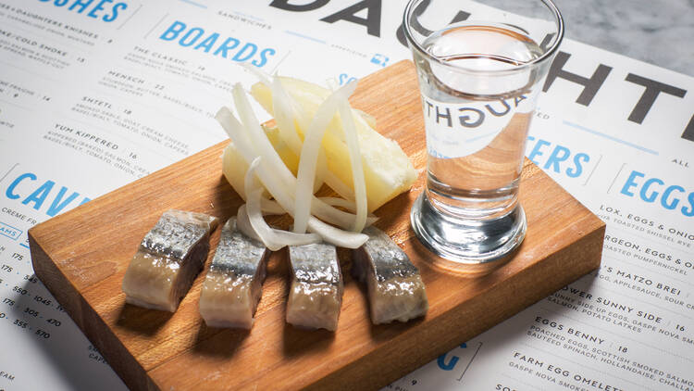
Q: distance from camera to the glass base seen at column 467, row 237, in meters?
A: 0.416 m
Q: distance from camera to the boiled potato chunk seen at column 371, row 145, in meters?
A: 0.426 m
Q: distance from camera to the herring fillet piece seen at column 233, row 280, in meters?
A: 0.390 m
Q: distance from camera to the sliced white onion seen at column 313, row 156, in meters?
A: 0.412 m
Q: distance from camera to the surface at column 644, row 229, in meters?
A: 0.457 m
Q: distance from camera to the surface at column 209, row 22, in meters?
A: 0.561 m
